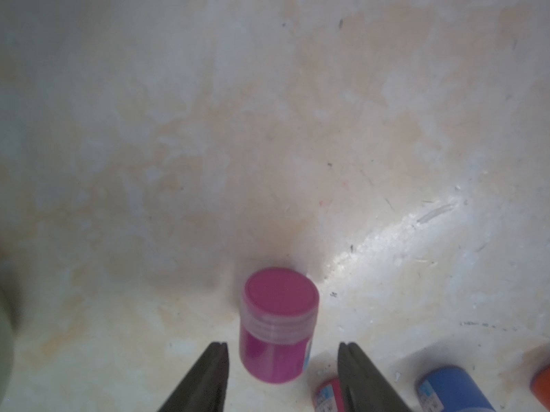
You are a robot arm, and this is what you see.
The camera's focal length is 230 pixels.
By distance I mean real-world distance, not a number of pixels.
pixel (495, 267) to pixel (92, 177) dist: 19 centimeters
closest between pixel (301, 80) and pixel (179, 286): pixel (301, 80)
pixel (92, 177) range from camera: 10 centimeters
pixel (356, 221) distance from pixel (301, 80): 6 centimeters
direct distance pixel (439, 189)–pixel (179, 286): 13 centimeters
